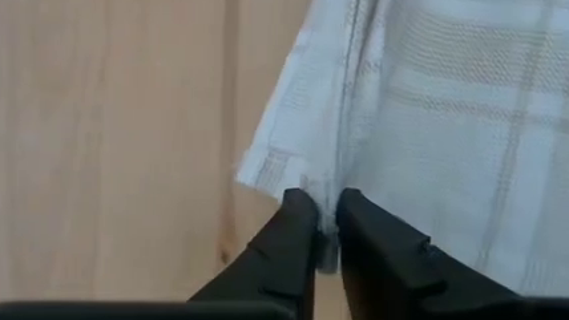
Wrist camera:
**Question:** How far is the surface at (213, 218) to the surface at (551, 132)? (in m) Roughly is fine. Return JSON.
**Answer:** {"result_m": 0.12}

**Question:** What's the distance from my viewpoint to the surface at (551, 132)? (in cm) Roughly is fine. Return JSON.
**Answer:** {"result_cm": 13}

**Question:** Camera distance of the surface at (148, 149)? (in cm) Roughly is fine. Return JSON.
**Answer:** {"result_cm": 16}

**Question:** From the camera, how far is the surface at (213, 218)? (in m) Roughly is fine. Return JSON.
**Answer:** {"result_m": 0.16}

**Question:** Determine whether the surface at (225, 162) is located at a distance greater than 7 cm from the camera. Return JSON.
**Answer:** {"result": true}

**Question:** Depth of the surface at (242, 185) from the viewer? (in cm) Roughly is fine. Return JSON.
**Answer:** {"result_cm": 16}

